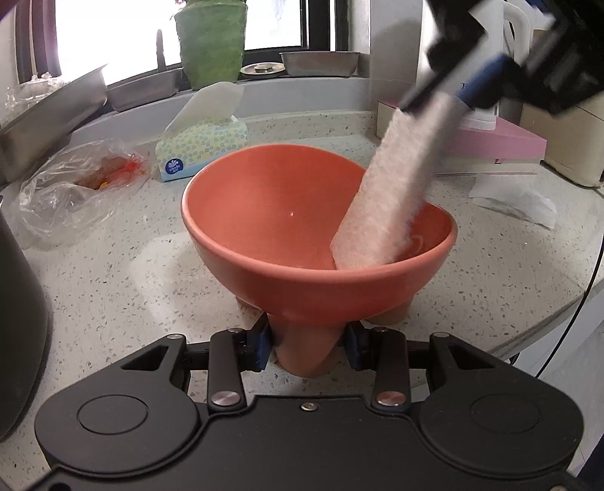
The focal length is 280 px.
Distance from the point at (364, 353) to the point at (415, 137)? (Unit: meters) 0.101
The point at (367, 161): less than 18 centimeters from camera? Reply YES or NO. NO.
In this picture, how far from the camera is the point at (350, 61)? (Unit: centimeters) 39.2
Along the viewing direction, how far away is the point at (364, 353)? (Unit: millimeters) 97
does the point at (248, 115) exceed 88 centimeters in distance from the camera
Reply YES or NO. NO.
